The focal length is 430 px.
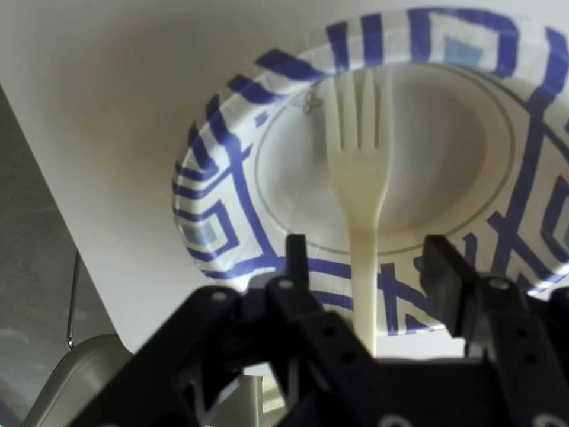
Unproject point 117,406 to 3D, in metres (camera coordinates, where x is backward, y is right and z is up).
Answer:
(-0.081, -0.031, -0.036)

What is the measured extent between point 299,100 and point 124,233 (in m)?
0.12

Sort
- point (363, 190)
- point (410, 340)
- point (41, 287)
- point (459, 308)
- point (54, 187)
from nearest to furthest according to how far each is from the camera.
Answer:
point (459, 308) < point (363, 190) < point (54, 187) < point (410, 340) < point (41, 287)

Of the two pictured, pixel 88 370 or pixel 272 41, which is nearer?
pixel 272 41

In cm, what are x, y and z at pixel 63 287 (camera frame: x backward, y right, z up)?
(-153.6, -78.2, -26.3)

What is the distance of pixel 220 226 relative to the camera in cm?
16.2

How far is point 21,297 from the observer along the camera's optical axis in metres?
1.60

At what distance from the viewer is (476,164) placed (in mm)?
172

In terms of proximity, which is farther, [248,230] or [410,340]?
[410,340]

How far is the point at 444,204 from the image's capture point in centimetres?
18.8

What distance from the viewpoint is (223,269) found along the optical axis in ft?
0.56

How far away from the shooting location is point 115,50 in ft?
0.49

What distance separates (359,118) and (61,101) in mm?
112

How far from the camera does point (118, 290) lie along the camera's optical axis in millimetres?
261

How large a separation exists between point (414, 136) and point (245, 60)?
0.226 feet

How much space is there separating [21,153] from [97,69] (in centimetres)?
110.5

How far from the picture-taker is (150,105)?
165mm

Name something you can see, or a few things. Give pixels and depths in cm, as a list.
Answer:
- blue-patterned paper bowl (559, 136): 13.1 cm
